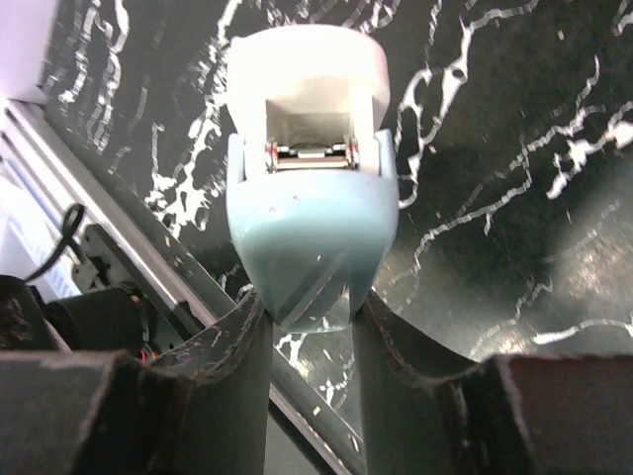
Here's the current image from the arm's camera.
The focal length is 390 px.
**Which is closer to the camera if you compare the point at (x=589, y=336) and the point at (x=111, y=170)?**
point at (x=589, y=336)

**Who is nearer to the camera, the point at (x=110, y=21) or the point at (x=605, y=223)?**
point at (x=605, y=223)

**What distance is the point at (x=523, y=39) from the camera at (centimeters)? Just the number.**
17.4

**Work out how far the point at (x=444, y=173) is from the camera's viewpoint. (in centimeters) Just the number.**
19.7

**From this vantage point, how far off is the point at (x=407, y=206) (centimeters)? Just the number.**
20.9

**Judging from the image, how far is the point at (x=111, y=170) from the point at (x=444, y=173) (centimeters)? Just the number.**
29.9

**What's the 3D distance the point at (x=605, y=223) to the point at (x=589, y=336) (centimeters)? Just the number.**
5.1

